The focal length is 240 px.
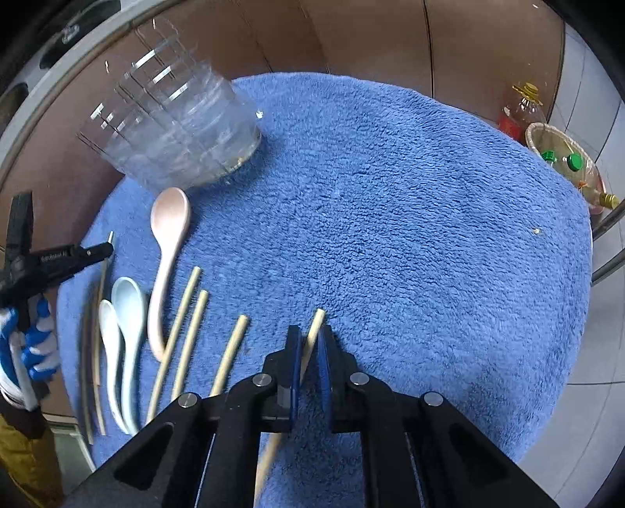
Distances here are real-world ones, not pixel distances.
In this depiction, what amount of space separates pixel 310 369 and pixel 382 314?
49 mm

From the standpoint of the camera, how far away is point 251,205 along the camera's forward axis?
0.18m

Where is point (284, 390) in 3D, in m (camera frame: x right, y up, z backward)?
(-0.008, -0.039, -0.073)

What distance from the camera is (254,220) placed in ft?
0.57

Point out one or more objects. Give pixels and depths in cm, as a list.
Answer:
- pink spoon (169, 241): 18.6 cm
- blue towel (391, 215): 14.2 cm

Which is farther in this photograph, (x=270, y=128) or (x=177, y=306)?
(x=270, y=128)

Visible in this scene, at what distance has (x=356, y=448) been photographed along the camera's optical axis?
101 mm

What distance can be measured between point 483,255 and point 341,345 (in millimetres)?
98

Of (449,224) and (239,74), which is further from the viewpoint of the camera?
(239,74)

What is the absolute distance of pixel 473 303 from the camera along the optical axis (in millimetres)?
108

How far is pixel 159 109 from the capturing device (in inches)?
4.61

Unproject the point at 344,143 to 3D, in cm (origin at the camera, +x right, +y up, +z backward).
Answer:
(2.9, 10.5, -17.6)

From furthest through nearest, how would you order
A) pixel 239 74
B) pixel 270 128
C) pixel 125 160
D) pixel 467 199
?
1. pixel 239 74
2. pixel 270 128
3. pixel 125 160
4. pixel 467 199

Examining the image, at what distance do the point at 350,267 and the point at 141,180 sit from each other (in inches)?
8.68

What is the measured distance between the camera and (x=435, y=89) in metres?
0.60

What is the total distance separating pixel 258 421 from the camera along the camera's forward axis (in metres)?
0.06

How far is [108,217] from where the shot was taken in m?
0.29

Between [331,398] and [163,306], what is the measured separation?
16.8cm
